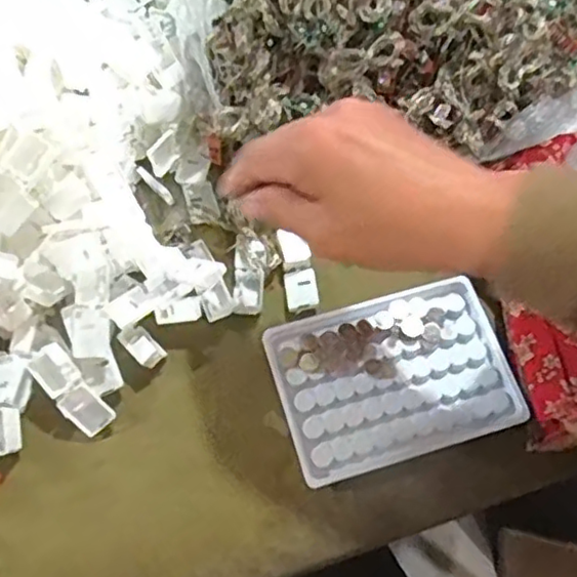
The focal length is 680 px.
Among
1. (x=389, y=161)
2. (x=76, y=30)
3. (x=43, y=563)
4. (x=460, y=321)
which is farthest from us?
(x=76, y=30)

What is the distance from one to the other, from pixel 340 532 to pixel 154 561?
0.099 meters

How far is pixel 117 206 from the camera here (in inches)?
15.74

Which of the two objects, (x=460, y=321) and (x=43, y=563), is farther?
(x=460, y=321)

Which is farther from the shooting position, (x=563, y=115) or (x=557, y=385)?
(x=563, y=115)

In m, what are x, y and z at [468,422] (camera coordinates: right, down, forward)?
(0.100, 0.074, 0.375)

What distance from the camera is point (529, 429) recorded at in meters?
0.372

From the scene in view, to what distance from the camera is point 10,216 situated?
386 mm

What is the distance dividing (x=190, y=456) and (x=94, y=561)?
0.072 metres

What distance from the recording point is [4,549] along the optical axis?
36.3cm

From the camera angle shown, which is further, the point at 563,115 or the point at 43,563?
the point at 563,115

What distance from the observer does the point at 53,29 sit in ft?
1.498

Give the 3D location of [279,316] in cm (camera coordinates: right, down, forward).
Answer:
(-0.6, 1.7, 41.4)

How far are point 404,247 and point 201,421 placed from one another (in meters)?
0.165

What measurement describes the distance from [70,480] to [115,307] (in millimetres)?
97

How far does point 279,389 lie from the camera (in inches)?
15.24

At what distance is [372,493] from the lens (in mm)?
370

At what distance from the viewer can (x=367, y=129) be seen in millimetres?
305

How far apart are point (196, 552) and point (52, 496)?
0.278 ft

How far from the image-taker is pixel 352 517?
0.365 meters

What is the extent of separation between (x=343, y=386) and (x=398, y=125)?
0.149m

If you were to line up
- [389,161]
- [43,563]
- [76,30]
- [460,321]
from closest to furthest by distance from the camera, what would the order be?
1. [389,161]
2. [43,563]
3. [460,321]
4. [76,30]

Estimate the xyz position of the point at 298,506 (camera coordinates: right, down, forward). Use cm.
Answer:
(0.6, 11.9, 37.0)
